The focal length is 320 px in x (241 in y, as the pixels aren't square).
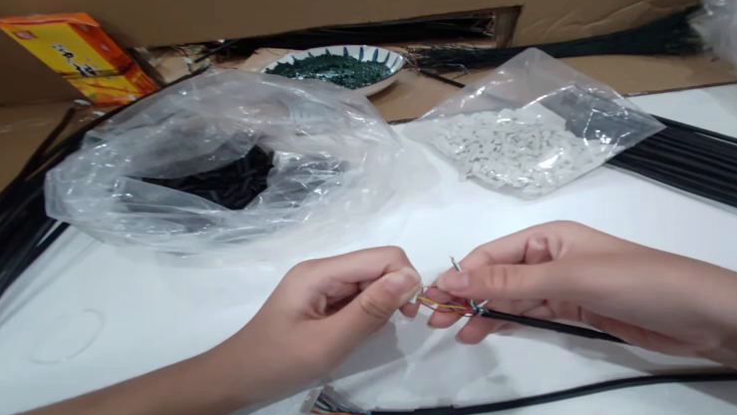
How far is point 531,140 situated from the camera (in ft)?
0.865

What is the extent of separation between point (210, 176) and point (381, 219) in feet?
0.518

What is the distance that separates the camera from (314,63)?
0.485 m

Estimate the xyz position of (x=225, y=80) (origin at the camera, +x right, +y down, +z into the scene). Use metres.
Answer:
(-0.097, -0.118, 0.265)

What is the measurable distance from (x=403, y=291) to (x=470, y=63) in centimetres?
43.5

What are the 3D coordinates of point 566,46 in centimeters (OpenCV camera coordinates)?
(28.0, -30.3, 43.4)

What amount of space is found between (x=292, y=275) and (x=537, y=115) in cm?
28.3

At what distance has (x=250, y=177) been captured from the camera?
31.7 centimetres

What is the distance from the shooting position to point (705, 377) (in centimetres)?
12.0

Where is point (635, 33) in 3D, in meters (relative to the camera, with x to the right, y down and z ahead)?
(0.358, -0.313, 0.395)

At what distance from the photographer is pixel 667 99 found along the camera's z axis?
12.15 inches

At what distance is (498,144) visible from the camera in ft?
0.905

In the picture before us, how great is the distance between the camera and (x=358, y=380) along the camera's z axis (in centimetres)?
16.5

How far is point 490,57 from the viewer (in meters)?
0.430

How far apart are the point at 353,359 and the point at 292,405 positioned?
0.040 metres

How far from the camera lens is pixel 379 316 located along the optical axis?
131mm

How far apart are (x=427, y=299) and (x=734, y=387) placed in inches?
6.67

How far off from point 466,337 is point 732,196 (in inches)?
10.10
